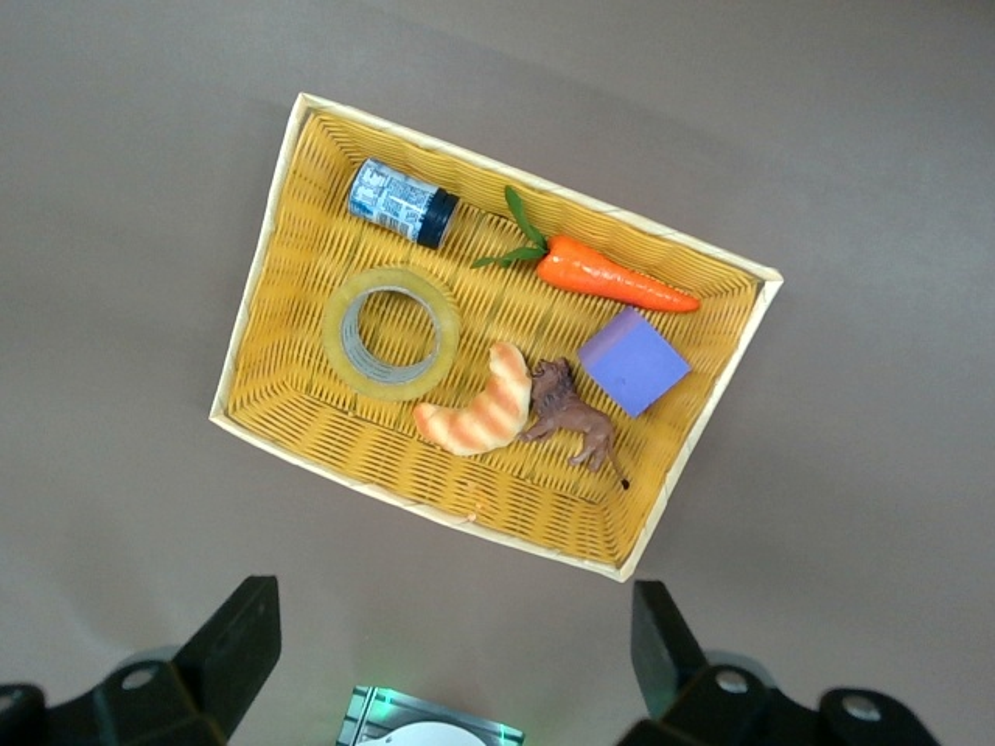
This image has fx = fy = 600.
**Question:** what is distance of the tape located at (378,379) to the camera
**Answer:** 50.4 cm

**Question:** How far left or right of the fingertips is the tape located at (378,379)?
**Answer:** 8.9 cm left

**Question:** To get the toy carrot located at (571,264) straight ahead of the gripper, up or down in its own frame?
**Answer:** up

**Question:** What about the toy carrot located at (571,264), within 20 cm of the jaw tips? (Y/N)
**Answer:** N

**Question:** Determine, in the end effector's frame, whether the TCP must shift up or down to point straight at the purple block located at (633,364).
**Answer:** up

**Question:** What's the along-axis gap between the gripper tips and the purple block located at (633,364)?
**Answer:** 31.6 cm

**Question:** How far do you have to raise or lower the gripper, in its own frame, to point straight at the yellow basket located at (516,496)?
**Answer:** 9.4 cm down

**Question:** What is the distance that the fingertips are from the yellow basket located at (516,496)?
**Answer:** 38.8 cm

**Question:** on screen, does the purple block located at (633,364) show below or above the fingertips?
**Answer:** above

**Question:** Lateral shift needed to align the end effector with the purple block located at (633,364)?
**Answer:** 11.8 cm right

